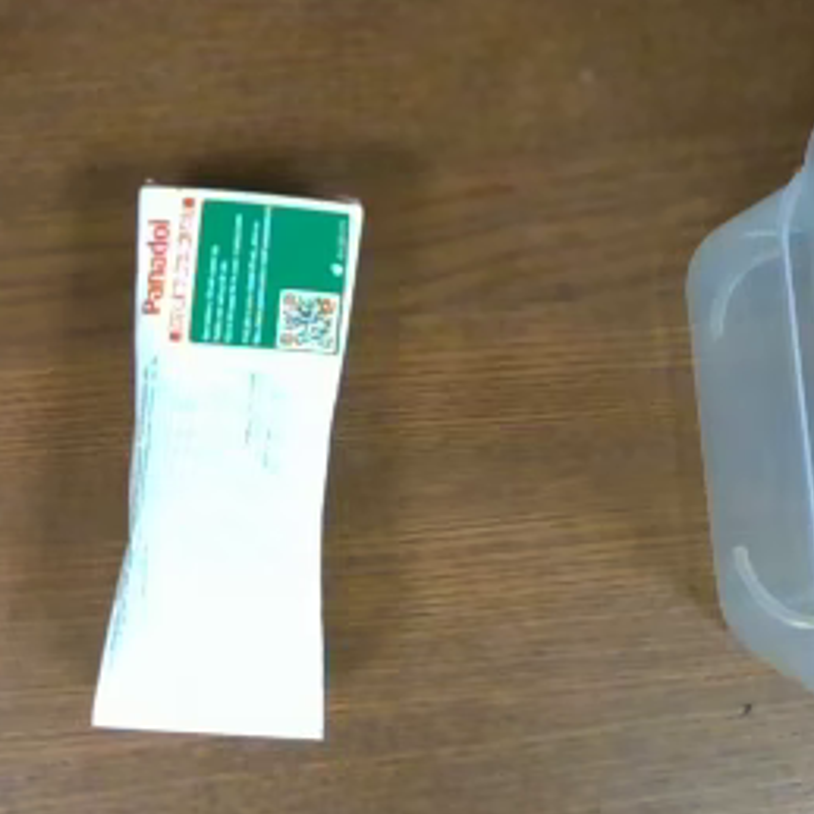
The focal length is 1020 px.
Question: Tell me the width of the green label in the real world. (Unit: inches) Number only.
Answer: 1.3

